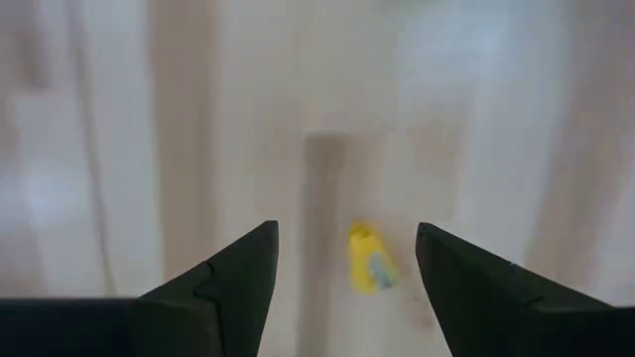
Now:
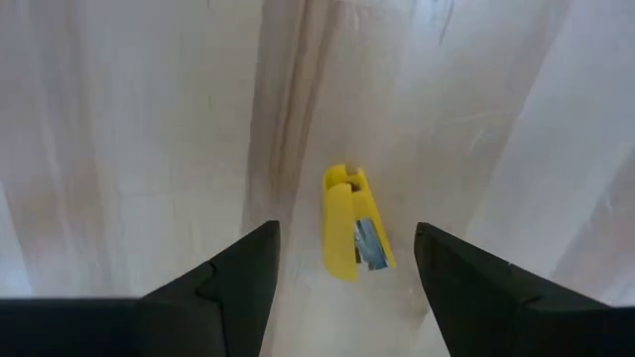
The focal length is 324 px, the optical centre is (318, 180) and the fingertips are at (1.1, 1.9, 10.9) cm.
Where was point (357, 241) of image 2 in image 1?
[369, 266]
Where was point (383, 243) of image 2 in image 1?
[391, 269]
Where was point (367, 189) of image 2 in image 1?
[373, 234]
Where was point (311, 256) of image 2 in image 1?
[343, 282]
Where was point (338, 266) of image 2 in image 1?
[360, 287]
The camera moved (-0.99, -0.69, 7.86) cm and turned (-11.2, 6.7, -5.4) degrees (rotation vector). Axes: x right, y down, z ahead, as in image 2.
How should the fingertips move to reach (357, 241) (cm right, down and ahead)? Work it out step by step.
Match in image 1: (369, 266)
Lens distortion: small
Without the rotation = (369, 266) rotated by (11.2, -6.7, 5.4) degrees = (325, 203)
Shift in y = 203 − 241 = -38 px
Pixels from centre = 203 − 180 = 23 px
Depth = (focal length × move down − pixels from centre × move ahead) ÷ shift = (324 × (-0.69) − 23 × 7.86) ÷ (-38) = (-223.56 − 180.78) ÷ (-38) = -404.34 ÷ (-38) = 10.6 cm
Right of the camera = (x − centre x) × depth ÷ focal length = (357 − 318) × 10.6 ÷ 324 = 1.3 cm
Down from the camera = (y − centre y) × depth ÷ focal length = (241 − 180) × 10.6 ÷ 324 = 2.0 cm
Offset = (right, down, depth) − fingertips = (1.3, 2.0, 10.6) − (1.1, 1.9, 10.9) = (0.2, 0.1, -0.3) cm
Would the fingertips close on that exact spot? yes
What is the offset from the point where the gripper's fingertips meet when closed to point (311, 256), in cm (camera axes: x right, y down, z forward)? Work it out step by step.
Match in image 1: (343, 282)
Lens distortion: small
Without the rotation = (343, 282) rotated by (11.2, -6.7, 5.4) degrees = (298, 216)
Shift in y = 216 − 256 = -40 px
Pixels from centre = 216 − 180 = 36 px
Depth = (focal length × move down − pixels from centre × move ahead) ÷ shift = (324 × (-0.69) − 36 × 7.86) ÷ (-40) = (-223.56 − 282.96) ÷ (-40) = -506.52 ÷ (-40) = 12.7 cm
Right of the camera = (x − centre x) × depth ÷ focal length = (311 − 318) × 12.7 ÷ 324 = -0.3 cm
Down from the camera = (y − centre y) × depth ÷ focal length = (256 − 180) × 12.7 ÷ 324 = 3.0 cm
Offset = (right, down, depth) − fingertips = (-0.3, 3.0, 12.7) − (1.1, 1.9, 10.9) = (-1.4, 1.1, 1.8) cm
Would the fingertips close on that exact spot? maybe
